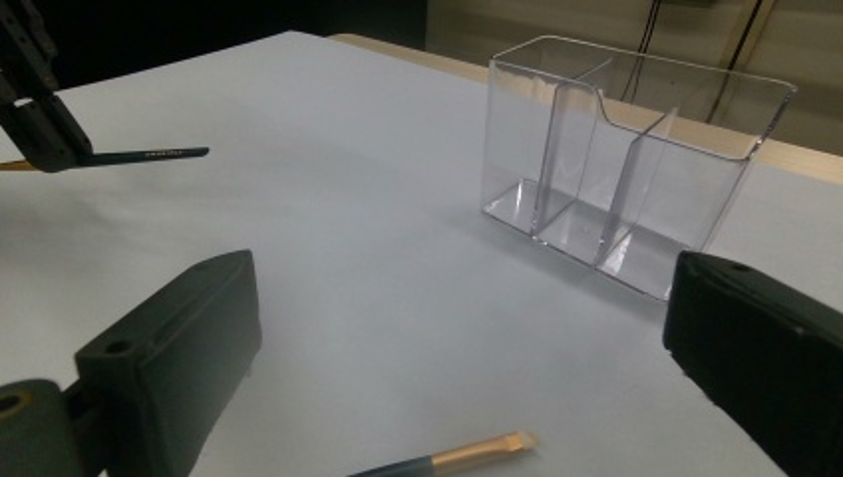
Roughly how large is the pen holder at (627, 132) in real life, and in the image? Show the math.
Actual span: about 12.7 cm
Opposite edges: (490, 77), (733, 196)
Span in the image = sqrt((733 - 490)^2 + (196 - 77)^2) = 271 px
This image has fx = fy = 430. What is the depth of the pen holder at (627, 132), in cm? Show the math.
Depth = focal length * actual span / span in the image = 430 * 12.7 / 271 = 20.2 cm
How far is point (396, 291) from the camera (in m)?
0.236
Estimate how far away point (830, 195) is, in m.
0.295
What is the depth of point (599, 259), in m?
0.238
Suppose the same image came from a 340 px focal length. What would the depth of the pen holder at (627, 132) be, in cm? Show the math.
Depth = focal length * actual span / span in the image = 340 * 12.7 / 271 = 15.9 cm
